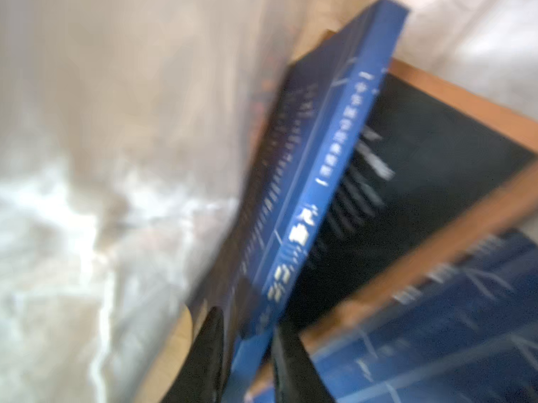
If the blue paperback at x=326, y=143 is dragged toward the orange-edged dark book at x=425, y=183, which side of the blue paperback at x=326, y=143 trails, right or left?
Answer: left
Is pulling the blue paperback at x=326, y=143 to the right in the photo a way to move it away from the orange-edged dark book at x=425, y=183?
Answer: no
